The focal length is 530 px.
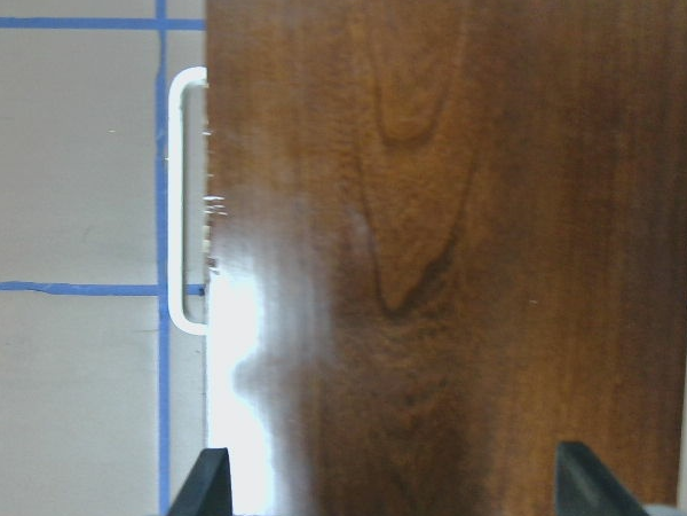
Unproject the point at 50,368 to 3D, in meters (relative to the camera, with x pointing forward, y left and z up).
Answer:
(0.502, 0.277, -0.105)

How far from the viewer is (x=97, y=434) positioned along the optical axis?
1.657ft

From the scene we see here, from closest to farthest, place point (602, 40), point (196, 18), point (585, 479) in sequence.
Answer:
point (585, 479) → point (602, 40) → point (196, 18)

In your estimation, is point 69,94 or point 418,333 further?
point 69,94

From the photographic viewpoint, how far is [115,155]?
19.39 inches

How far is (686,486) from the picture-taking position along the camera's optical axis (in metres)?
0.509

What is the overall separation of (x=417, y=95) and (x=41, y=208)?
38.7 cm

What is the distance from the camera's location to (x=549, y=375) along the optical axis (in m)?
0.288

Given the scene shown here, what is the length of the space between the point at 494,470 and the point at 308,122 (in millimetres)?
215

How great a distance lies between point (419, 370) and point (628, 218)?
138 mm

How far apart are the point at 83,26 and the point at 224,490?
486mm

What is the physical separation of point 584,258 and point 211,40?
228 millimetres

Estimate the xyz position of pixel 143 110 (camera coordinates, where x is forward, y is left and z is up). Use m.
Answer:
(0.490, 0.183, 0.135)

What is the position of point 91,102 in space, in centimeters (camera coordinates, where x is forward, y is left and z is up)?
(49.0, 23.1, 14.2)

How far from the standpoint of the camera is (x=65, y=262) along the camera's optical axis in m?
0.498

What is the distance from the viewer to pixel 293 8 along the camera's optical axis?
27.7cm

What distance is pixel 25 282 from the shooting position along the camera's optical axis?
0.499 meters

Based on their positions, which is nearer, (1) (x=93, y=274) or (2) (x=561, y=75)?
(2) (x=561, y=75)

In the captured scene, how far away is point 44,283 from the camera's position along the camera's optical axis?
0.499 meters

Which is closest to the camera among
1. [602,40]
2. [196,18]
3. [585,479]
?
[585,479]

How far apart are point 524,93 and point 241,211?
0.162m

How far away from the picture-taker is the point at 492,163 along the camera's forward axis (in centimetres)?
28.2

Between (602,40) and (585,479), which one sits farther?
(602,40)
